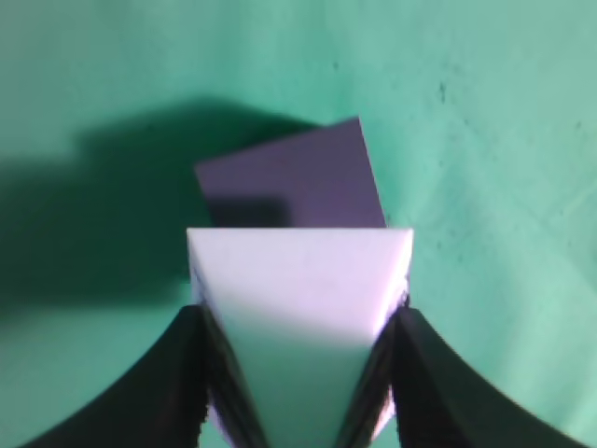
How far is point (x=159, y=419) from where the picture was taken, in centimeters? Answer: Approx. 7.5 centimetres.
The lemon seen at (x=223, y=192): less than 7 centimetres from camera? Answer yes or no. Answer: The camera can't see the lemon from here.
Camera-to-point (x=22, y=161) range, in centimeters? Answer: Approx. 20.5 centimetres.
